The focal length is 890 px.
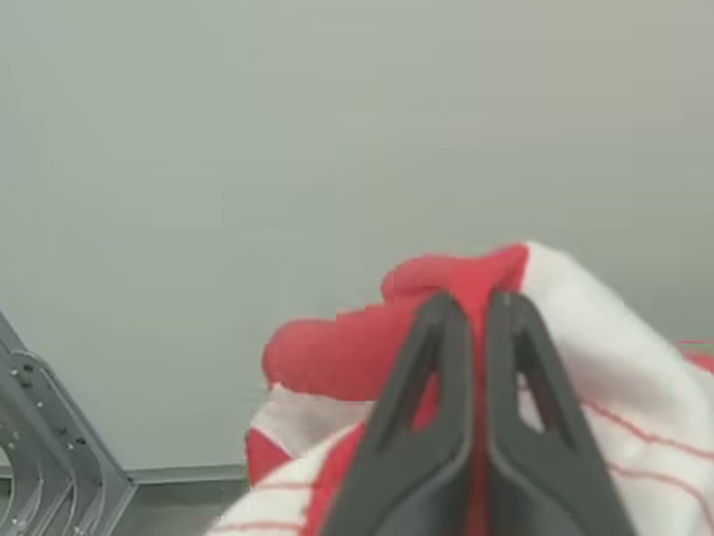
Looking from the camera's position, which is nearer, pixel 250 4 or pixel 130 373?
pixel 250 4

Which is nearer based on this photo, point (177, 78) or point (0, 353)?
point (177, 78)

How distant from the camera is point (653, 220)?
22.16 inches

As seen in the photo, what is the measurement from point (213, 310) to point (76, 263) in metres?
0.113

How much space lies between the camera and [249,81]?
579 millimetres

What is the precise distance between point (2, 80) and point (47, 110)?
1.36 inches

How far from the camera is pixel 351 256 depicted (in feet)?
2.114

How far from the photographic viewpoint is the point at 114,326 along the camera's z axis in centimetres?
75.2

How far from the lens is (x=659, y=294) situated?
0.594m

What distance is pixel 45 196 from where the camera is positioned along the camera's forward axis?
0.683 metres

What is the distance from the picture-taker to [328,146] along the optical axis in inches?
23.40

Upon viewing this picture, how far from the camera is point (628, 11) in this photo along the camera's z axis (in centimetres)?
48.8

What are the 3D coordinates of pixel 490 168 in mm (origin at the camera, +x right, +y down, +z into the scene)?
(88, -66, 571)

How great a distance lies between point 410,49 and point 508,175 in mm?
104

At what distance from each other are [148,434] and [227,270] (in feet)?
0.754

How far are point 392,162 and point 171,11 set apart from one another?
0.168 m

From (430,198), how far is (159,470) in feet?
1.406

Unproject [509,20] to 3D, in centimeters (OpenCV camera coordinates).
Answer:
(9.1, -14.6, 51.0)

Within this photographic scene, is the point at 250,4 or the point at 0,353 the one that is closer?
the point at 250,4

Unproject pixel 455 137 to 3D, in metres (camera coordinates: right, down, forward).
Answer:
(0.065, -0.085, 0.565)

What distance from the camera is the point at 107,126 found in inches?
24.79
